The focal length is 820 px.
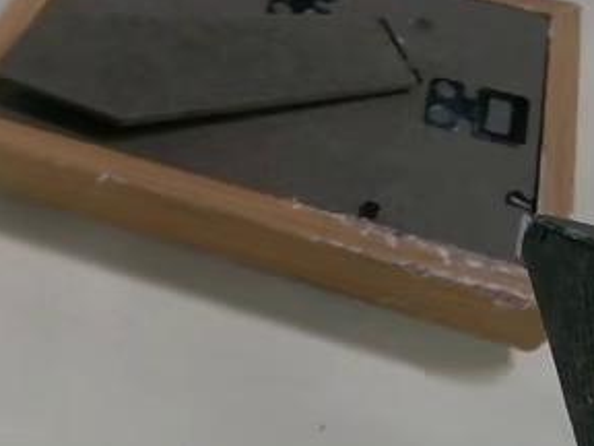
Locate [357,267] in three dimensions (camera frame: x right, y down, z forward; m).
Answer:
(0.013, 0.010, 0.194)

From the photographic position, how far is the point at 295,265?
0.197 m

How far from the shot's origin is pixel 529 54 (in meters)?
0.241

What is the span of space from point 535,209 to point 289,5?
8.9 centimetres

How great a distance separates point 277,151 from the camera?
0.205 meters

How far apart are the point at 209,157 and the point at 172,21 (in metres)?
0.051

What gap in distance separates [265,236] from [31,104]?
0.226 ft

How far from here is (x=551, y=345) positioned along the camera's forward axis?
0.104 metres

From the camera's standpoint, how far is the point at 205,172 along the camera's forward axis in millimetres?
197

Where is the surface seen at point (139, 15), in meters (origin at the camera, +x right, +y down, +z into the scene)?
(-0.045, -0.059, 0.227)

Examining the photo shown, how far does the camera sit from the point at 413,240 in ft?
0.639

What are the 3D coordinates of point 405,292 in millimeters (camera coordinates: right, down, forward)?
(24, 16, 196)

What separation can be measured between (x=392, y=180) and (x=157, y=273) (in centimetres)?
6.3

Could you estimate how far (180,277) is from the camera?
8.15 inches

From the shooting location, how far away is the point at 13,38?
8.45 inches

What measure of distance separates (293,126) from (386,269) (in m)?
0.045

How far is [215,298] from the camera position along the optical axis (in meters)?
0.205
